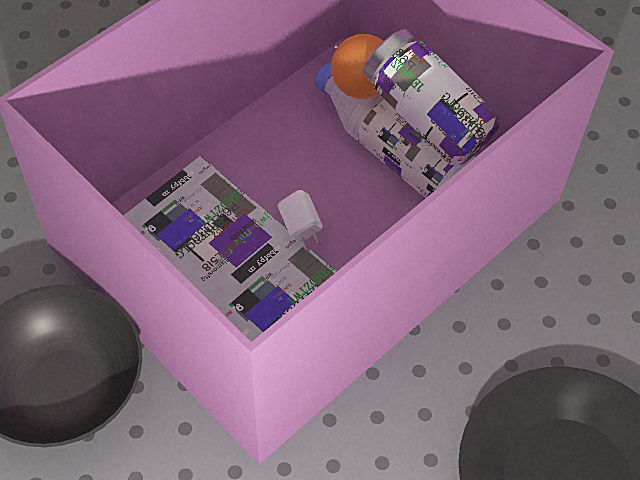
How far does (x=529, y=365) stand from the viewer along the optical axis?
1.007 meters

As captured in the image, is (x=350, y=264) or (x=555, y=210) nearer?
(x=350, y=264)

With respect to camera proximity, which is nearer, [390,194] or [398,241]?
[398,241]

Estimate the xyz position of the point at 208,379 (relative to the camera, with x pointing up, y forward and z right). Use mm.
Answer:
(-113, 905, -91)

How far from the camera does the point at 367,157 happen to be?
1121mm

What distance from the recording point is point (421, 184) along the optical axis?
1.061 meters

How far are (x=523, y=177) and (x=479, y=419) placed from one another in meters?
0.212

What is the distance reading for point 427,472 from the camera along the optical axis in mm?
953

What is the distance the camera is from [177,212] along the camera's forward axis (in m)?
1.056

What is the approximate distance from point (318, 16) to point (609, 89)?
0.318m

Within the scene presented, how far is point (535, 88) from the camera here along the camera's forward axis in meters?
1.015

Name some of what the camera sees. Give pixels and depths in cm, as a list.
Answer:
- jar (431, 97): 97.2 cm

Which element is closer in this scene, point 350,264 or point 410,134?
point 350,264

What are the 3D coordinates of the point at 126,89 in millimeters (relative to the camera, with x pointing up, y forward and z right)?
(133, 982, -170)

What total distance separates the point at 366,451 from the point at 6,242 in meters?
0.398

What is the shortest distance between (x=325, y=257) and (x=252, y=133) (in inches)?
6.43

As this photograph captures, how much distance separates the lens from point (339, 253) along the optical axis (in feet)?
3.483

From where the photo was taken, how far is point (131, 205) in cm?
108.5
